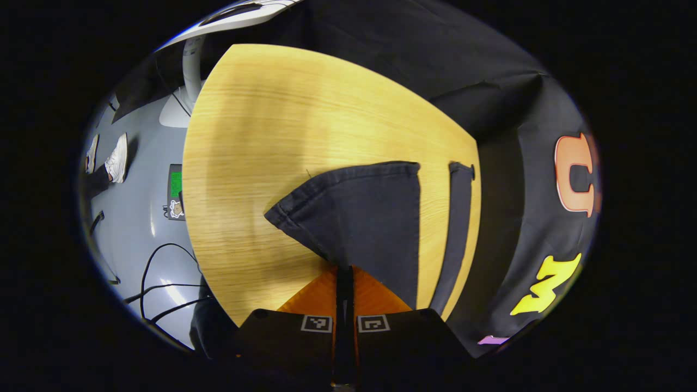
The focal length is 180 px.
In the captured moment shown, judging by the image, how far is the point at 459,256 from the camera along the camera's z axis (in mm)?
380

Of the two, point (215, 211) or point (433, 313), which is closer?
point (433, 313)

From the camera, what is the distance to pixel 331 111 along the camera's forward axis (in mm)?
144

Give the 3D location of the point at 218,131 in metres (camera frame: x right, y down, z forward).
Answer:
(-0.091, -0.053, 0.089)

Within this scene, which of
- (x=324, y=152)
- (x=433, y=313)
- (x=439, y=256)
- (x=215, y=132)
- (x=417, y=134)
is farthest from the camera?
(x=439, y=256)

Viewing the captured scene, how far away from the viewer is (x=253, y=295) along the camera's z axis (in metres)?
0.106

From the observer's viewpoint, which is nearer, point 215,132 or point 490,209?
point 215,132

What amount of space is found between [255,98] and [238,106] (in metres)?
0.016

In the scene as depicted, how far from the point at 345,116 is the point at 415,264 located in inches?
9.55

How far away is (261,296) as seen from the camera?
11.0 centimetres

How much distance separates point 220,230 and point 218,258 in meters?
0.024

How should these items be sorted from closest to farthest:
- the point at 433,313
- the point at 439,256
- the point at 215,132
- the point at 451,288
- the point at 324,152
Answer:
the point at 433,313, the point at 215,132, the point at 324,152, the point at 439,256, the point at 451,288

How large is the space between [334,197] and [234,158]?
88 mm

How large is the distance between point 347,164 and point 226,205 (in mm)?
109

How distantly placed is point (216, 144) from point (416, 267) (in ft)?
0.970

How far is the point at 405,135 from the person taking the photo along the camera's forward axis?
211 mm

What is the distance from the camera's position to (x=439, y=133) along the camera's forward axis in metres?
0.280

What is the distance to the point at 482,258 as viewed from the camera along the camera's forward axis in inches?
20.06

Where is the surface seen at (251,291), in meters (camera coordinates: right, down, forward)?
(-0.078, 0.085, 0.105)

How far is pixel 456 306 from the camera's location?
57.4 centimetres

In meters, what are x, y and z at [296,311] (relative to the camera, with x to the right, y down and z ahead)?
(-0.028, 0.071, 0.074)

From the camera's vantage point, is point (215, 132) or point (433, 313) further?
point (215, 132)

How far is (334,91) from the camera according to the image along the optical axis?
0.144m
